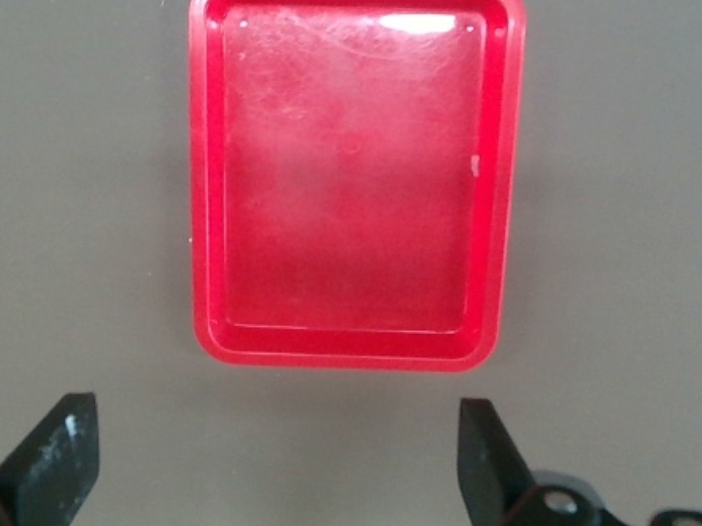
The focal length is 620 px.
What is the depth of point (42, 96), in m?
0.53
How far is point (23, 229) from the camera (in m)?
0.56
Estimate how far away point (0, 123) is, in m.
0.54
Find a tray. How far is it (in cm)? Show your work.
Location: (353, 169)
Edges: (191, 167), (513, 174)
Span in pixels = √((513 − 191)² + (174 − 167)²) = 322 px
Real span ≈ 26.7 cm
Distance from the camera = focal length × real span / span in pixels = 620 × 26.7 / 322 = 51.4 cm
